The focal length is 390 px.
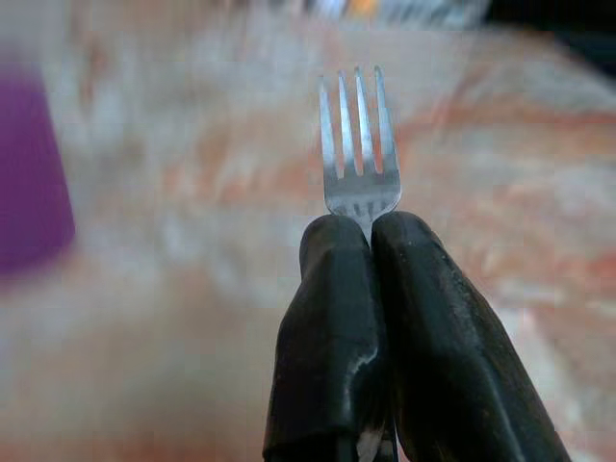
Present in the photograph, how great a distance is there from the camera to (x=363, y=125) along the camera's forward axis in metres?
0.131

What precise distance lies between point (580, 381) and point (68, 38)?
508mm

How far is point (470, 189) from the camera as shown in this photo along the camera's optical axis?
0.263 metres

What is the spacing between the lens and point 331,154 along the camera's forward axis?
12.6 centimetres

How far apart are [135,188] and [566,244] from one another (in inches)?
10.11

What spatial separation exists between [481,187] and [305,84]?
0.194 metres

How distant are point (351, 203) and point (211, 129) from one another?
204mm

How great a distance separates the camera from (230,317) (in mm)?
167

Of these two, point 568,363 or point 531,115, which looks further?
point 531,115

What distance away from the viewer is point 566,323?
184mm

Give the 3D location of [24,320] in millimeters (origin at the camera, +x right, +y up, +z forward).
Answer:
(-115, -38, 156)

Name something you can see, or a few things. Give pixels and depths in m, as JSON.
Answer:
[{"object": "metal fork", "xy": [362, 192], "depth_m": 0.114}]

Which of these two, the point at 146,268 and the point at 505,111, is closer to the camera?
the point at 146,268

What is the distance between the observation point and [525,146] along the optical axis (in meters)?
0.320

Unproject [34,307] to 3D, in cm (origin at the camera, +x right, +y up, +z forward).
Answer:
(-11.4, -3.3, 16.0)

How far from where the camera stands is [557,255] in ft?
0.722

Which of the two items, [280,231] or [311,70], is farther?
[311,70]

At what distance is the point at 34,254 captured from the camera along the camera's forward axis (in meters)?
0.178
